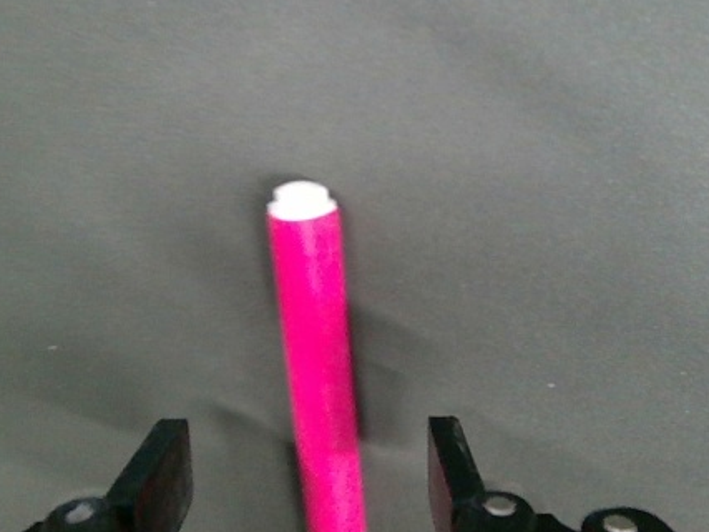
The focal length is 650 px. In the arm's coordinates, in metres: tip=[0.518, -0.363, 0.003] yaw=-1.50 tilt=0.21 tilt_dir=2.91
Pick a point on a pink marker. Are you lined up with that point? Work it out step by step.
Pink marker: at (317, 378)
Going straight down, the gripper lands at: (310, 476)
Error right in the image ≈ 0.004 m
Error up in the image ≈ 0.033 m
Image right, in the arm's axes = (cos(yaw), sin(yaw)) = (cos(-1.50), sin(-1.50)) = (0.071, -0.997)
Image up, in the arm's axes = (-sin(yaw), cos(yaw)) = (0.997, 0.071)
Move = error right × image right + error up × image up = 0.004 × (0.071, -0.997) + 0.033 × (0.997, 0.071) = (0.033, -0.002) m
New position = tip + move = (0.518, -0.363) + (0.033, -0.002) = (0.551, -0.365) m
Length of the move = √(0.033² + (-0.002)²) = 0.033 m
Lined up (within 0.02 m)? 0.033 ≥ 0.02, so no
